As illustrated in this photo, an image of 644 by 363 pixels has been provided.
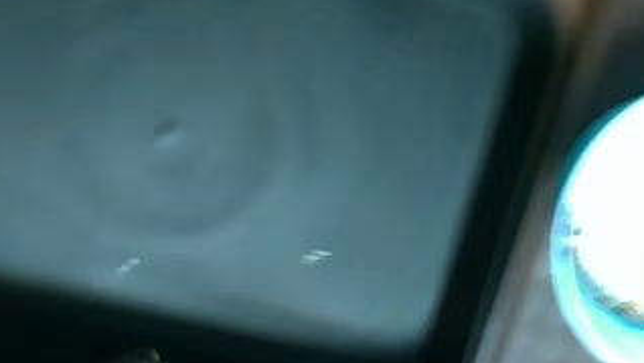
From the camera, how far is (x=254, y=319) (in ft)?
0.940

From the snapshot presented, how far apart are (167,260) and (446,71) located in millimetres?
137

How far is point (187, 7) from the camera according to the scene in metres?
0.258

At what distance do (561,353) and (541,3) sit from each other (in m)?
0.154

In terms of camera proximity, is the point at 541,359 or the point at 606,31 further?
the point at 541,359

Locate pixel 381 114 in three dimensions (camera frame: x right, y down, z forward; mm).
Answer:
(24, -27, 263)

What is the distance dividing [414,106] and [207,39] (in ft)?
0.277

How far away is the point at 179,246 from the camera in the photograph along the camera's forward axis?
11.04 inches

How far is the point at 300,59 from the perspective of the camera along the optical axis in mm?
260

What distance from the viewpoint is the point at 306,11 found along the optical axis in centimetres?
25.5

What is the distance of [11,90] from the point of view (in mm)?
269

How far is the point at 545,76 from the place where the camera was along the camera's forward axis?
0.229 m

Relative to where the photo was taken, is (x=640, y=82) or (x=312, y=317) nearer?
(x=640, y=82)

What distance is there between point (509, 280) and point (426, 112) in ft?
0.266

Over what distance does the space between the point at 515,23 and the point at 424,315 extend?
12.8 cm

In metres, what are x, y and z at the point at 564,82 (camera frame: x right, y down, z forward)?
(0.098, -0.040, 0.255)

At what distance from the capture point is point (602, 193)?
0.252 metres

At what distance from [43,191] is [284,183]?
0.095 metres

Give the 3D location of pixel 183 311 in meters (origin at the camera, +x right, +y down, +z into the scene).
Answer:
(-0.056, 0.054, 0.287)

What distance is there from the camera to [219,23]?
10.18 inches

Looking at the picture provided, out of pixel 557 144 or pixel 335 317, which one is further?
pixel 335 317
